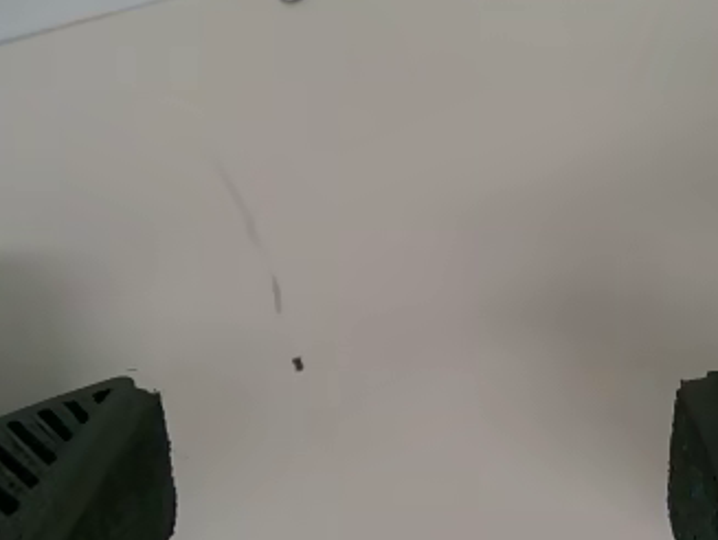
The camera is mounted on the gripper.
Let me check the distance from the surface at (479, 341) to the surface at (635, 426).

~7.3 cm

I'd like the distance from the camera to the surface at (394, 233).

~38.9 cm

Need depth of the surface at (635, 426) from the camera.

~32.9 cm

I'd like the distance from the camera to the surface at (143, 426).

~11.5 cm

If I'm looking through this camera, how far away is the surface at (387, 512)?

~33.2 cm

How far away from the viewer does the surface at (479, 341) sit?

~35.7 cm

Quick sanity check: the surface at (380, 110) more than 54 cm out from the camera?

Nope

